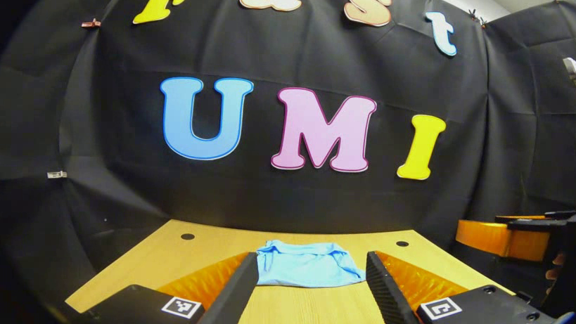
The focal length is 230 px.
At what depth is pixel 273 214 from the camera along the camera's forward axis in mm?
824

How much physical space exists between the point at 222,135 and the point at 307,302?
24.06 inches

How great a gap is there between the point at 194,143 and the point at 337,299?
68.2cm

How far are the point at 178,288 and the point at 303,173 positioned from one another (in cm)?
70.8

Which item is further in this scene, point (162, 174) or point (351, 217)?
point (351, 217)

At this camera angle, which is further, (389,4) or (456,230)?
(456,230)

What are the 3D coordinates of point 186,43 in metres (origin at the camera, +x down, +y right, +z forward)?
(-0.485, -0.389, 0.662)

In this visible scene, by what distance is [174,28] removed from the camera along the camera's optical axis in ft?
2.112

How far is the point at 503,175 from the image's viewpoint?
0.684 metres

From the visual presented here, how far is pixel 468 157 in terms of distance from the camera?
2.551 feet

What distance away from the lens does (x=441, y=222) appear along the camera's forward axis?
83.2cm

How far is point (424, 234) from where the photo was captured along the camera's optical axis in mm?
865

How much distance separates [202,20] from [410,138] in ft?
3.200

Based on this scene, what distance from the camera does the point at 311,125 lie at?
29.36 inches

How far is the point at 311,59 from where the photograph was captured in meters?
0.715

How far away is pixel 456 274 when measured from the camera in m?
0.491

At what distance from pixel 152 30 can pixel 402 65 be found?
1028mm

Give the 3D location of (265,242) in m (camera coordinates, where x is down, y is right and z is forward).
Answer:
(0.327, -0.087, 0.764)

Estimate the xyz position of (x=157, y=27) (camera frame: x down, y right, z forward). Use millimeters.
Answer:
(-597, -547, 633)

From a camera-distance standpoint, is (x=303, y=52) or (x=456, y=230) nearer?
(x=303, y=52)

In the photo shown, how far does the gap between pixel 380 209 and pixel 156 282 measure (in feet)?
2.744
